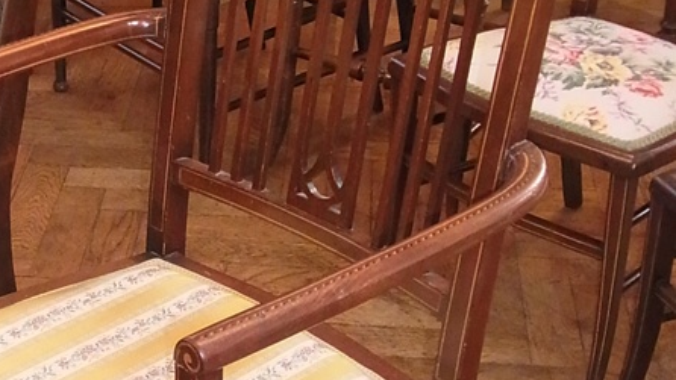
<question>Point [128, 309] — depth? Give it in m. A rough figure will do. Just the number.</question>
<answer>1.9</answer>
<question>The chair armrest at [367, 273] — depth? Give it in m. A rough figure will do. Just the number.</question>
<answer>1.5</answer>
<question>Point [134, 335] — depth? Give it in m. A rough figure will do. Just the number.</question>
<answer>1.8</answer>
<question>Point [112, 339] — depth? Give it in m. A rough figure will do. Just the number.</question>
<answer>1.8</answer>
<question>Point [122, 350] — depth? Give it in m. A rough figure will do. Just the number.</question>
<answer>1.8</answer>
<question>How distant is point [134, 335] from the chair armrest at [367, 273]? Give it in m. A rough figure will do. Just the number.</question>
<answer>0.4</answer>
